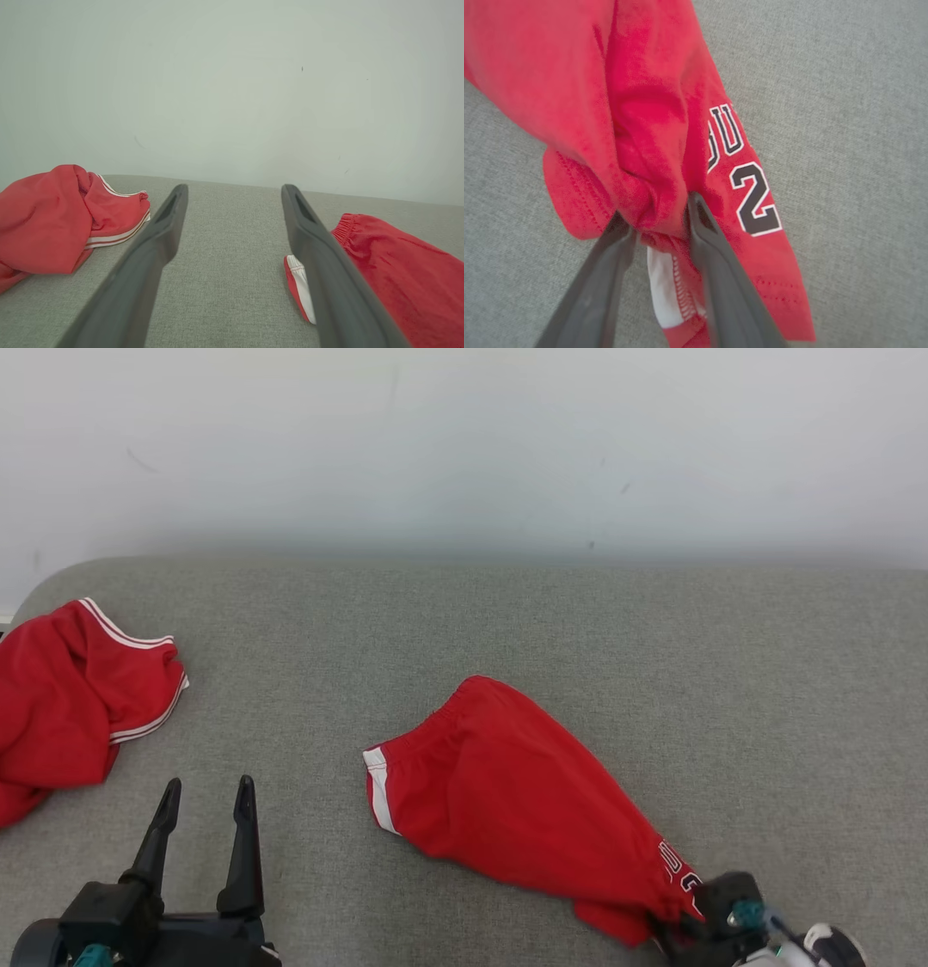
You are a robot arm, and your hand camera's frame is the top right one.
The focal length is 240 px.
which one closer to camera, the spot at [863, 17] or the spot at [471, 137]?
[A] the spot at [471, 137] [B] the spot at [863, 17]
A
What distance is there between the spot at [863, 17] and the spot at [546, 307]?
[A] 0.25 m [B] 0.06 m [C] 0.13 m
A
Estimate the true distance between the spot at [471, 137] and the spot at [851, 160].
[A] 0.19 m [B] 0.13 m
A
